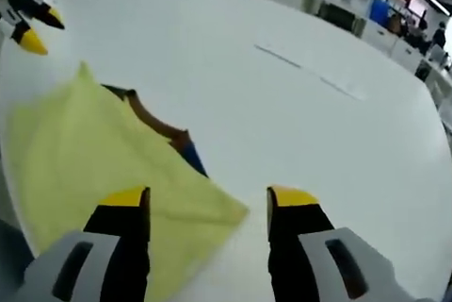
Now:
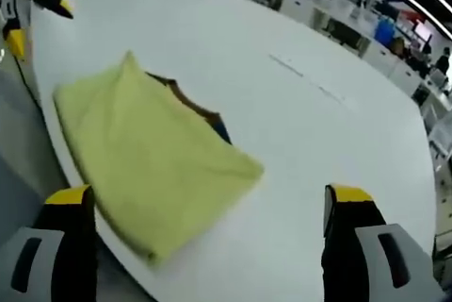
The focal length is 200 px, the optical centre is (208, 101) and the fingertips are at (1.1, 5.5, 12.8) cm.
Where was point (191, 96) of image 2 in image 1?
[153, 111]
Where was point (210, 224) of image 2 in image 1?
[173, 290]
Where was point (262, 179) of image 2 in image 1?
[247, 223]
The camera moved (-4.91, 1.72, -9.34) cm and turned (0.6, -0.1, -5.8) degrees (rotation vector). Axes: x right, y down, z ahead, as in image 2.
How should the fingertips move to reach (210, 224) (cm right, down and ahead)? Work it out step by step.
Match in image 1: (173, 290)
Lens distortion: too large to triangulate
Estimated depth ≈ 20.9 cm
Right of the camera ≈ 0.3 cm
Down from the camera ≈ 14.8 cm
From the fingertips = (right, down, depth) − fingertips = (0.3, 14.8, 20.9) − (1.1, 5.5, 12.8) = (-0.8, 9.3, 8.1) cm
Would the fingertips close on that exact spot? no
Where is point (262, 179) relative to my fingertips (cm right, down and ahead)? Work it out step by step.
Match in image 1: (247, 223)
Lens distortion: too large to triangulate
Estimated depth ≈ 26.6 cm
Right of the camera ≈ 7.8 cm
Down from the camera ≈ 11.4 cm
From the fingertips = (right, down, depth) − fingertips = (7.8, 11.4, 26.6) − (1.1, 5.5, 12.8) = (6.7, 5.9, 13.8) cm
Would the fingertips close on that exact spot? no
